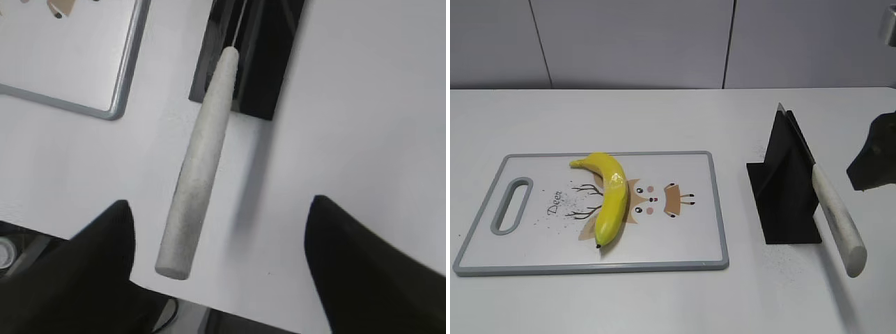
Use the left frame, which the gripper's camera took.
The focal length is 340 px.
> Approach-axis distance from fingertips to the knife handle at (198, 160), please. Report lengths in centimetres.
In the gripper's forward direction, the gap from the tips to the knife handle at (198, 160) measures 5.4 cm.
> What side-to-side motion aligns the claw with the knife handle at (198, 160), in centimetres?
Measured left/right from the fingertips, the knife handle at (198, 160) sits 1.0 cm left.
